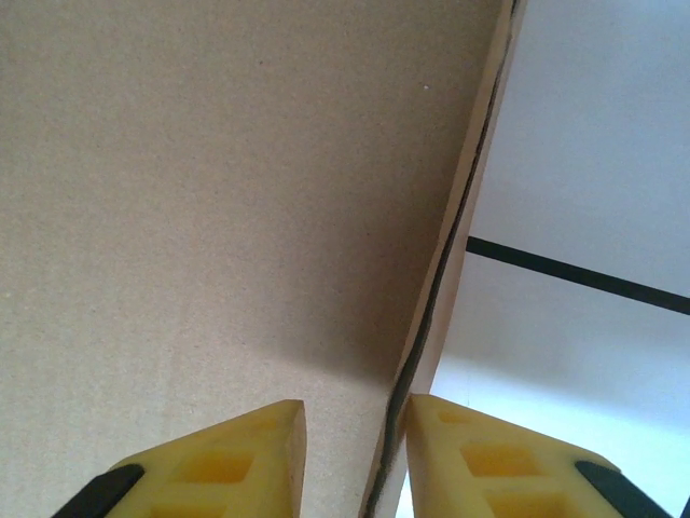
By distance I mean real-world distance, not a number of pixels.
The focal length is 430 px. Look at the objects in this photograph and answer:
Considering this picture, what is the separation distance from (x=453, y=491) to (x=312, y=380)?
0.066m

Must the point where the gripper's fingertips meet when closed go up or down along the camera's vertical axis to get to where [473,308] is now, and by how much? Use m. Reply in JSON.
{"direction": "up", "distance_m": 0.023}

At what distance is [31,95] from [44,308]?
0.202ft

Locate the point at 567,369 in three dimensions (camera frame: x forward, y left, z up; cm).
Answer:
(10.7, -5.7, -2.7)

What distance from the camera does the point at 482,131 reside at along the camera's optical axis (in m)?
0.103

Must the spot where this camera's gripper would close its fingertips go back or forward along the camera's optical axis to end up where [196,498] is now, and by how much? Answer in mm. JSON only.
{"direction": "back", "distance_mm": 35}

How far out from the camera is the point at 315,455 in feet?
0.397

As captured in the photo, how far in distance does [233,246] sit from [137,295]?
3.3cm

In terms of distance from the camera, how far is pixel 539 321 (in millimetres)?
107

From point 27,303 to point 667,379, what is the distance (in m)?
0.179

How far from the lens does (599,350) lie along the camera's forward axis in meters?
0.106

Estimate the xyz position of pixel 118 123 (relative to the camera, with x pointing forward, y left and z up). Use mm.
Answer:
(116, 62, 39)

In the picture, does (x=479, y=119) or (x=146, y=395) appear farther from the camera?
(x=146, y=395)

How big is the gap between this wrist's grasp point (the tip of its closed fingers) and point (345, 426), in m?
0.028

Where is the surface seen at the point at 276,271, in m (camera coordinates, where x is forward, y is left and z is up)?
(0.115, 0.018, -0.002)

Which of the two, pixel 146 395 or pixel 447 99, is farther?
pixel 146 395

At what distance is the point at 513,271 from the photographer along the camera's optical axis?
0.106m

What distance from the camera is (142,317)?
4.85 inches

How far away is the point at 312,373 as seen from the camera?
118 millimetres

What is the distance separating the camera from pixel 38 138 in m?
0.120

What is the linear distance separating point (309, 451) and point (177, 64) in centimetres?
11.2

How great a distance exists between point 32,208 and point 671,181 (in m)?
0.170

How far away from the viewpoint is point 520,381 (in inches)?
4.32

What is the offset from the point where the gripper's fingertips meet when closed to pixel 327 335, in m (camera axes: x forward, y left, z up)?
(0.023, 0.007, 0.015)
